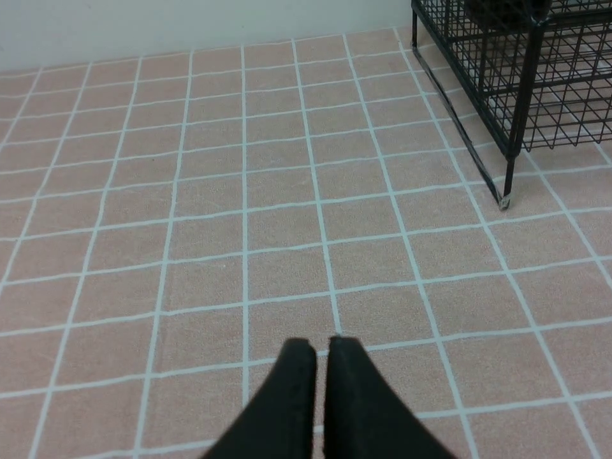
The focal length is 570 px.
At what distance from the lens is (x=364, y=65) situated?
53.0 centimetres

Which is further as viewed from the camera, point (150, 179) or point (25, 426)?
point (150, 179)

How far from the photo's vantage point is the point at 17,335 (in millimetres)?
322

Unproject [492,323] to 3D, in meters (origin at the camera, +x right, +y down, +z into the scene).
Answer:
(0.099, 0.050, 0.306)

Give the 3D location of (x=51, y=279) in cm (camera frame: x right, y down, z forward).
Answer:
(-15.5, 3.1, 35.3)

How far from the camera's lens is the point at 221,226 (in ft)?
1.244

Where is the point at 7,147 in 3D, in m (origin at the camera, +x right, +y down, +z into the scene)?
(-0.242, -0.066, 0.472)

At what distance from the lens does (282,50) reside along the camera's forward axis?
56.8 cm

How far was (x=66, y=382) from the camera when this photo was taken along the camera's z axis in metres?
0.297

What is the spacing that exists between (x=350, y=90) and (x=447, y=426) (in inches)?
12.52

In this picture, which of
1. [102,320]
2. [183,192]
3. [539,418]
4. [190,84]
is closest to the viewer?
[539,418]

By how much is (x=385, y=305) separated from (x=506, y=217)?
0.107m

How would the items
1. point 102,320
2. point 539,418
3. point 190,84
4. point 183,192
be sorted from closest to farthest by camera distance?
point 539,418 < point 102,320 < point 183,192 < point 190,84

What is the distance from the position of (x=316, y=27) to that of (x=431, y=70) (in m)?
0.135

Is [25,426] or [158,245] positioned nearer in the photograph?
[25,426]

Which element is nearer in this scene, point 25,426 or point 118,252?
point 25,426

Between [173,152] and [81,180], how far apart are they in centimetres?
7.0

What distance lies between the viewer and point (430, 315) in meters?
0.312

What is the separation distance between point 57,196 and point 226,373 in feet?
0.685

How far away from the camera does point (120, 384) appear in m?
0.293

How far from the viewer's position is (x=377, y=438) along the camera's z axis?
0.253ft

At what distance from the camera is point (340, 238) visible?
1.191ft

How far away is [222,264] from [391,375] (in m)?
0.126
